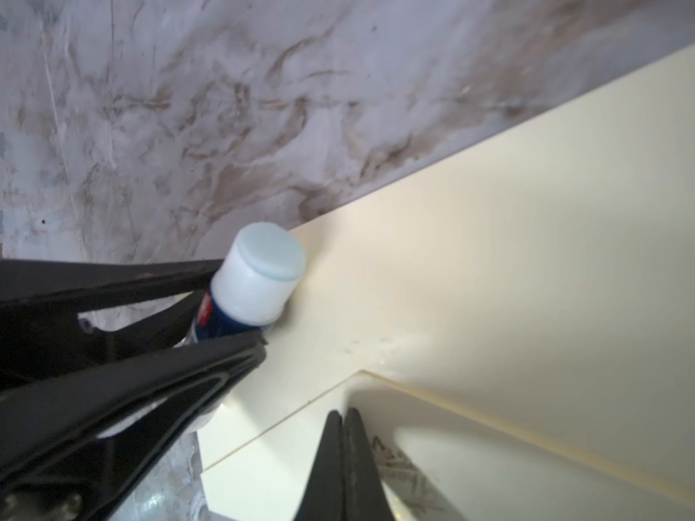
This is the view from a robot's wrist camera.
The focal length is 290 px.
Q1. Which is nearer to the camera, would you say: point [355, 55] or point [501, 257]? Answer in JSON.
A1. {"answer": "point [501, 257]"}

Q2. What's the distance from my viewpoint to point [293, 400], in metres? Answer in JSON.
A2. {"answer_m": 0.112}

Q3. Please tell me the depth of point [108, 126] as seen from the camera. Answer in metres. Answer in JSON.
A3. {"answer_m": 0.200}

